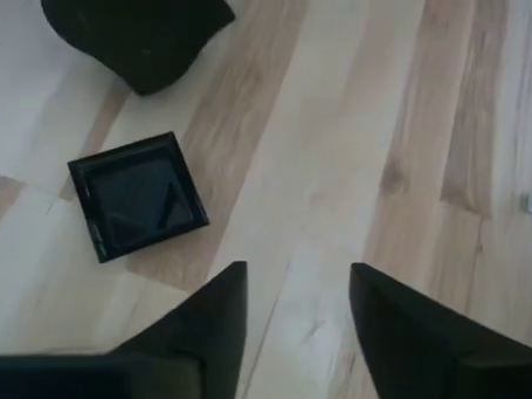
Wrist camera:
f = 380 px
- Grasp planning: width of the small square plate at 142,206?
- That'd be about 6.2 cm.
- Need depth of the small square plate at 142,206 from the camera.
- Somewhere near 22.3 cm.
